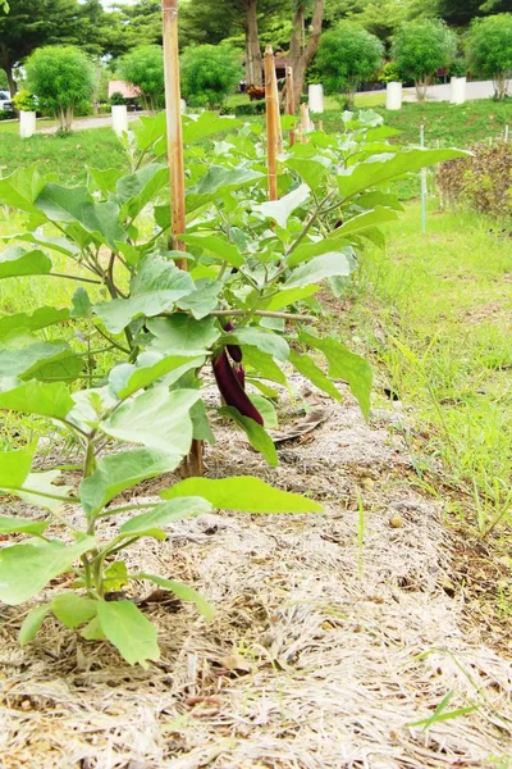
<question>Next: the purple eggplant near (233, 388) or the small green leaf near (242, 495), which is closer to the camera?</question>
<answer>small green leaf</answer>
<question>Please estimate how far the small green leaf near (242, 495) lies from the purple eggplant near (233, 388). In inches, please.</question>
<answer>17.7</answer>
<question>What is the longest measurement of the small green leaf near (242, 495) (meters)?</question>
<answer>0.205</answer>
